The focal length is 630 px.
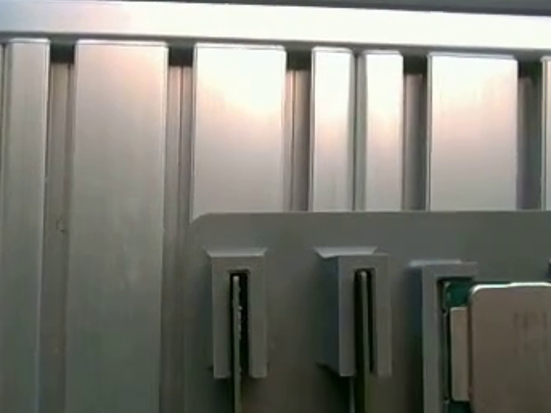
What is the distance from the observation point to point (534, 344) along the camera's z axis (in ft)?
0.642

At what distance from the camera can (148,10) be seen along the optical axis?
8.54 inches

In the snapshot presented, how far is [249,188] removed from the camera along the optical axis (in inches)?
8.38

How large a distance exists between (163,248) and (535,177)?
13.1cm

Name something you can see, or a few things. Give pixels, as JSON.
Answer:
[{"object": "ram", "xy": [240, 384]}]

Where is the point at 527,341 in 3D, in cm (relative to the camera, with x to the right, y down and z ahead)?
(7.7, 4.1, 19.6)

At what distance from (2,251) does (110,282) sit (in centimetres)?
3.7

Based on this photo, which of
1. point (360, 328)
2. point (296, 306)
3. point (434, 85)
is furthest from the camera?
point (434, 85)

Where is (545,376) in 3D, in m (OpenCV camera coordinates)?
(0.082, 0.052, 0.195)

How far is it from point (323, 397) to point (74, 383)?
0.266ft

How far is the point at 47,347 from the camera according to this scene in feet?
0.656

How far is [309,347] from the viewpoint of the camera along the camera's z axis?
0.665ft

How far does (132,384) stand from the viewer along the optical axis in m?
0.200

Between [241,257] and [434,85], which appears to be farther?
[434,85]

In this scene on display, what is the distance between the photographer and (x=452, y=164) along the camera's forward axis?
0.221 meters

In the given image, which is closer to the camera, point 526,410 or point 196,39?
point 526,410

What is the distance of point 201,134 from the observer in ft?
0.700

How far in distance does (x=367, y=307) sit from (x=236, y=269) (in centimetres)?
4.0
